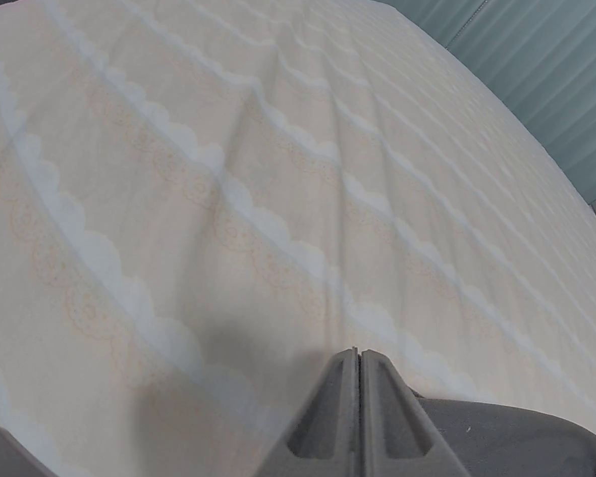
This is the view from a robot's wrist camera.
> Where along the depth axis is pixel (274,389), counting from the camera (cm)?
11.2 cm
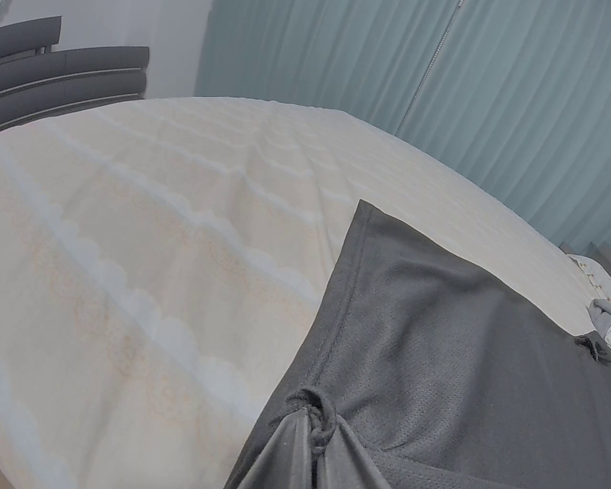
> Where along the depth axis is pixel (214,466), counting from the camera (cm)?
6.4 cm
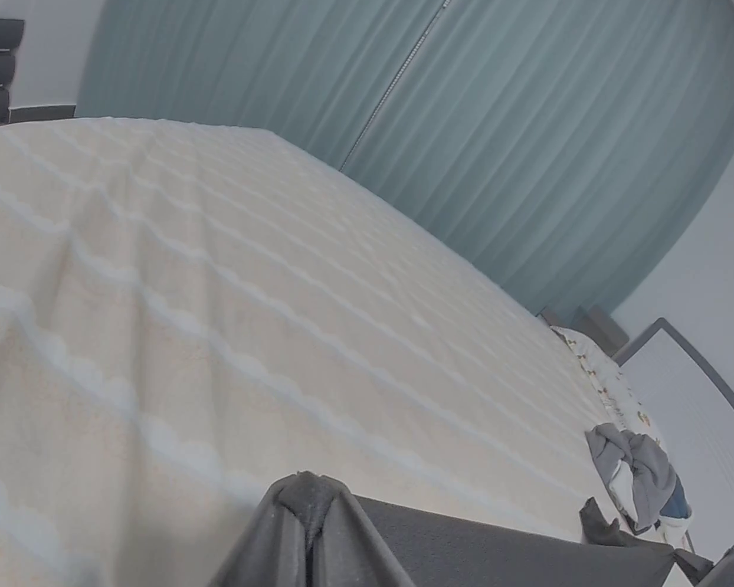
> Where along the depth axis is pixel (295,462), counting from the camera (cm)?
16.0 cm
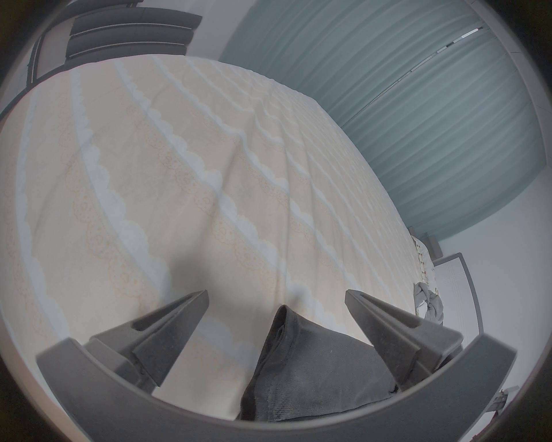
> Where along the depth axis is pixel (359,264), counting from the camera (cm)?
23.2 cm
